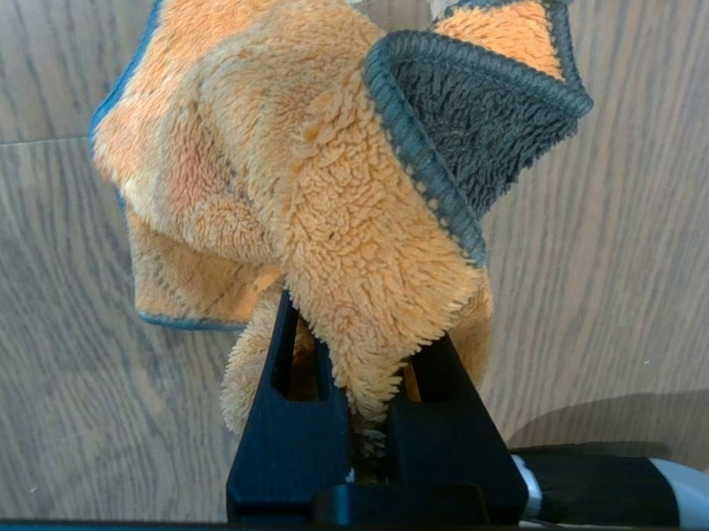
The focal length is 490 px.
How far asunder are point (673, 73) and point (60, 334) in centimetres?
30.9

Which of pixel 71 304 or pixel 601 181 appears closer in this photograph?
pixel 71 304

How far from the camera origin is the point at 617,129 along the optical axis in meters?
0.235

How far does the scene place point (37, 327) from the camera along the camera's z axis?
215mm

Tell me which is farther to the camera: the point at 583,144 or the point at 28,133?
the point at 583,144

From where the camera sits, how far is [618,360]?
0.963ft

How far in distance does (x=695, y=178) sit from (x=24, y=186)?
12.40 inches

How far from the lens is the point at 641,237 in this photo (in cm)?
26.3

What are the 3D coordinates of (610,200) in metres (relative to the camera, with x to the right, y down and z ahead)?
(0.126, -0.032, 0.250)

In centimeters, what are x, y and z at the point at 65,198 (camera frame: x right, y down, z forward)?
(-12.4, -2.9, 19.5)

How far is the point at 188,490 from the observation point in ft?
0.901

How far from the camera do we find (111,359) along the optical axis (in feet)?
0.755

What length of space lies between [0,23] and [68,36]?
0.078 ft

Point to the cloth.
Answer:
[293,184]

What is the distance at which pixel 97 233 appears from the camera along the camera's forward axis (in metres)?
0.204

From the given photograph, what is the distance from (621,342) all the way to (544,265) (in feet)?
0.249

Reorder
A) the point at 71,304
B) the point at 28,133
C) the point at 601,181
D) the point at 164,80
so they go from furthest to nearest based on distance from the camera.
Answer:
the point at 601,181
the point at 71,304
the point at 28,133
the point at 164,80

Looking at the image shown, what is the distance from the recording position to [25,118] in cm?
17.9
